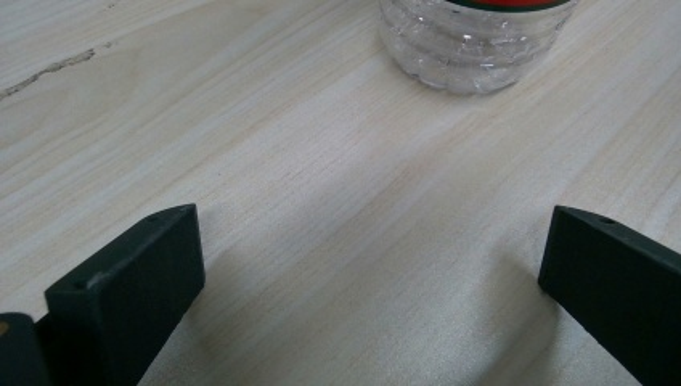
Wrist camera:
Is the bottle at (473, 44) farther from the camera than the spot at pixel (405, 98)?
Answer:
nope
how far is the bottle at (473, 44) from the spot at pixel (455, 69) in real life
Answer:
About 0.012m, straight-line.
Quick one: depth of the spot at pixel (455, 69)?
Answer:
Looks like 0.115m.
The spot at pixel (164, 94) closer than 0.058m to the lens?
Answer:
nope
